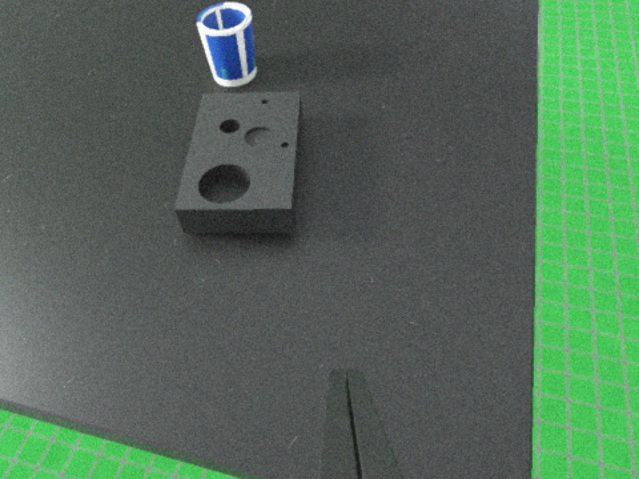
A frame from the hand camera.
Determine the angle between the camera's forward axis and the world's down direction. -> approx. 36 degrees
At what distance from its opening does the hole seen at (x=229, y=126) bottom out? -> approx. 0.012 meters
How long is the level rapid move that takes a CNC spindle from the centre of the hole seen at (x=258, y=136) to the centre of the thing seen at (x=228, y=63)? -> approx. 0.129 meters
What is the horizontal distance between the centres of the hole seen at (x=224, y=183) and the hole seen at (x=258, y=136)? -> approx. 0.054 meters
